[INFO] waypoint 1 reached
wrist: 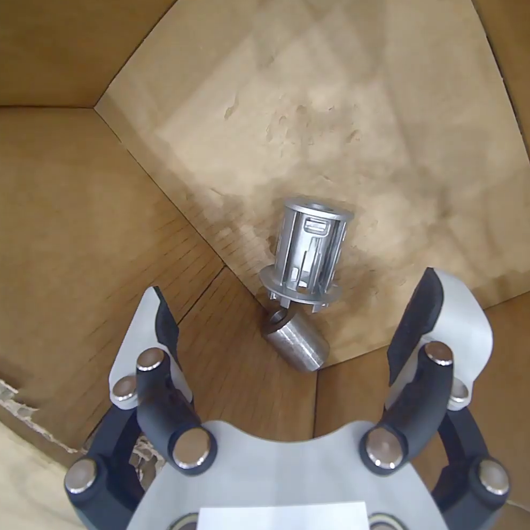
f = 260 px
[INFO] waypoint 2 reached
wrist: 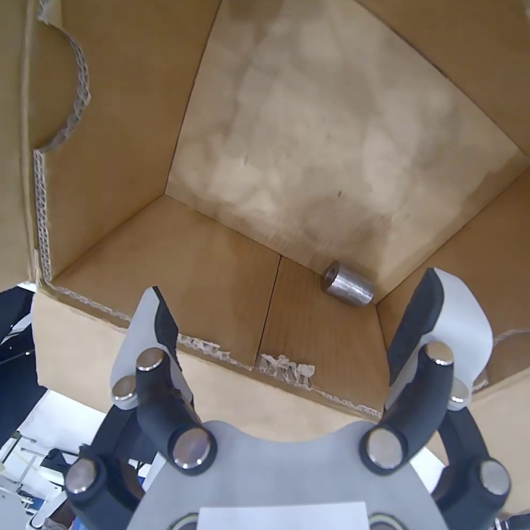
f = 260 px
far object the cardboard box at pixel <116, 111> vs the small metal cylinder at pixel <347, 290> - the small metal cylinder
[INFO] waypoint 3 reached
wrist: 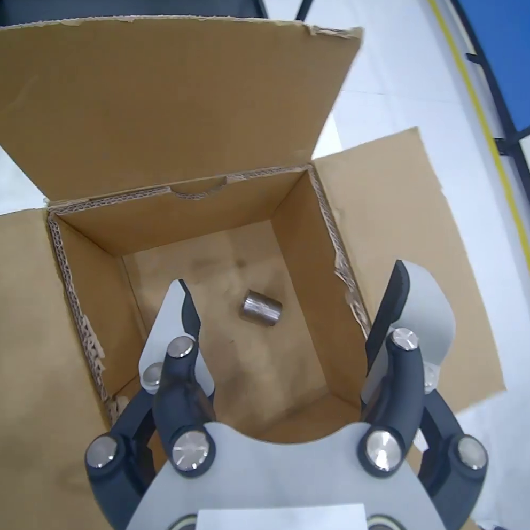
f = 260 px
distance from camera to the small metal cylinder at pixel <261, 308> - 356 mm
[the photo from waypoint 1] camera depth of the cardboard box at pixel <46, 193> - 122 mm
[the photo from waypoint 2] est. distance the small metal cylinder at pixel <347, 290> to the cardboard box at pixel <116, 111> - 242 mm
